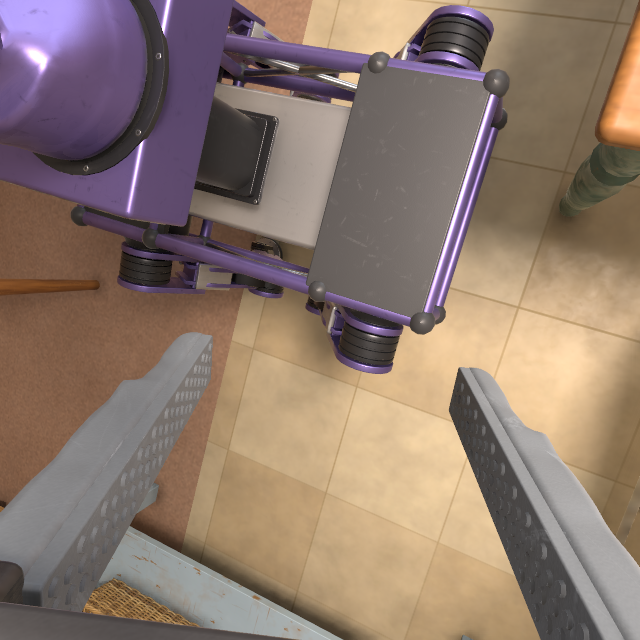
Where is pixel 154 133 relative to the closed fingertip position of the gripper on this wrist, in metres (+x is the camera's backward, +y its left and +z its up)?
(-0.222, 0.133, 0.163)

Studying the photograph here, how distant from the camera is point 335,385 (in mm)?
1291

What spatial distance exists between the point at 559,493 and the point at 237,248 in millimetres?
829

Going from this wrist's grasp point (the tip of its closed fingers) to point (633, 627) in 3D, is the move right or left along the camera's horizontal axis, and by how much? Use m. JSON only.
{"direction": "right", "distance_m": 0.043}

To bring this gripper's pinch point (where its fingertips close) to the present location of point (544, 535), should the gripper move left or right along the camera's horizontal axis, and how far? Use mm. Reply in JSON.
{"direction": "right", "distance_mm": 38}

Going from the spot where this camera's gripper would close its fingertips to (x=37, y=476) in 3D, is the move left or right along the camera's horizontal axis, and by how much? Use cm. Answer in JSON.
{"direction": "left", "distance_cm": 5.6}

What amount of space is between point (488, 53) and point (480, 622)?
1332 mm

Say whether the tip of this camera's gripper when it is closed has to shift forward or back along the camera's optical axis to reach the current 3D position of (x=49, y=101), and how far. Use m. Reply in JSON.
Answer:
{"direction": "forward", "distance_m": 0.146}

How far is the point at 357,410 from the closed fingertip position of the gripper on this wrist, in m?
1.13

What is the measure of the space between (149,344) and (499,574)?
1.11 metres

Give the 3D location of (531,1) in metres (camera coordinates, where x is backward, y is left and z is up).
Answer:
(-1.068, -0.453, 0.682)

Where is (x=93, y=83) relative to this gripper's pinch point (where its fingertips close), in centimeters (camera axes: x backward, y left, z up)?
(-16.1, 15.3, 17.4)

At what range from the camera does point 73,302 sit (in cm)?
156.1

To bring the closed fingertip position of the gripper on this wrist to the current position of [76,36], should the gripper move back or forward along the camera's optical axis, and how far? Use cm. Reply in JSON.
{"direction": "forward", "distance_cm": 14.3}

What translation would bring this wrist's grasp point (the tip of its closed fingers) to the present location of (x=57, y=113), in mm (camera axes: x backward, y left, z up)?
(-158, 175, 152)

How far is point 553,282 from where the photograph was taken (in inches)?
43.26

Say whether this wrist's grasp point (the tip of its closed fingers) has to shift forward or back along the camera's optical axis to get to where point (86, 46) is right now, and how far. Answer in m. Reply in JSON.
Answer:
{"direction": "forward", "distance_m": 0.148}

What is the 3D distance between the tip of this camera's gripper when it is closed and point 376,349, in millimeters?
570

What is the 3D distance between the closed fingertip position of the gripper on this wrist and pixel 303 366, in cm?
115.5

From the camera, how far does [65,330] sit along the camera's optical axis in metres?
1.58
